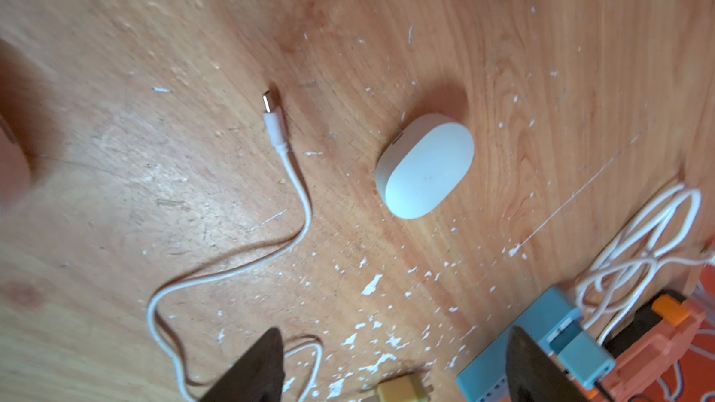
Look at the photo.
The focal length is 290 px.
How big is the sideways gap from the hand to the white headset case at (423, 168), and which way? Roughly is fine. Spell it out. Seventeen millimetres right
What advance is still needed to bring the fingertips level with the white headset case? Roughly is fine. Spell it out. Seventy-seven millimetres
